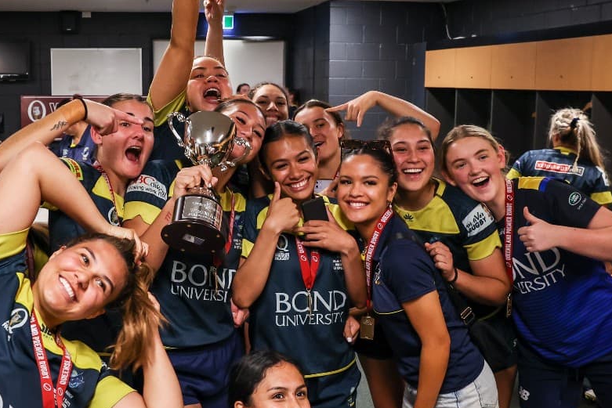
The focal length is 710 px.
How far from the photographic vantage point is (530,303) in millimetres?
2363

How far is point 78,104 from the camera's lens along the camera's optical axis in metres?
1.94

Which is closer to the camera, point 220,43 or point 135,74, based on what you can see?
point 220,43

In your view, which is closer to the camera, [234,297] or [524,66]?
[234,297]

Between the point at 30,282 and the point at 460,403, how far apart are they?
1.25m

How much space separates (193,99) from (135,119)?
0.56 meters

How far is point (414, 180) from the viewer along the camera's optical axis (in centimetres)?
236

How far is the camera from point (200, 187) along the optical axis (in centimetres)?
181

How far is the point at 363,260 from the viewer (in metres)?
2.25

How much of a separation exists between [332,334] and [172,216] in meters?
0.73

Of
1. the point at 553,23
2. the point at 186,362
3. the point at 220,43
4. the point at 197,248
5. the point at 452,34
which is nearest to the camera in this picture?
the point at 197,248

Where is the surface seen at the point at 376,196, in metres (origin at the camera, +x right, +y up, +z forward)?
(0.21, 0.02, 2.17)

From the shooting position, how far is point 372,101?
2.89m

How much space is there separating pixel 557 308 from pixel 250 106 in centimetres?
119

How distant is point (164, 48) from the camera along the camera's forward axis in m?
10.6

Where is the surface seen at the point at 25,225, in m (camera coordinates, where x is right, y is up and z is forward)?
(-0.66, -0.05, 1.64)

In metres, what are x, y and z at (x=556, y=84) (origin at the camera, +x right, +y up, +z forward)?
(2.02, 0.97, 5.79)

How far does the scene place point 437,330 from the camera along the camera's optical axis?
6.53 feet

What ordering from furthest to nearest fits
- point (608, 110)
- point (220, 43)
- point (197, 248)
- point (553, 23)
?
1. point (553, 23)
2. point (608, 110)
3. point (220, 43)
4. point (197, 248)

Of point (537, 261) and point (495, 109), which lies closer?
point (537, 261)

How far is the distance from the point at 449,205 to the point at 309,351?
659mm

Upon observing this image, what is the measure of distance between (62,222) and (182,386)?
606 millimetres

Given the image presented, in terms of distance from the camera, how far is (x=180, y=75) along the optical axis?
95.4 inches
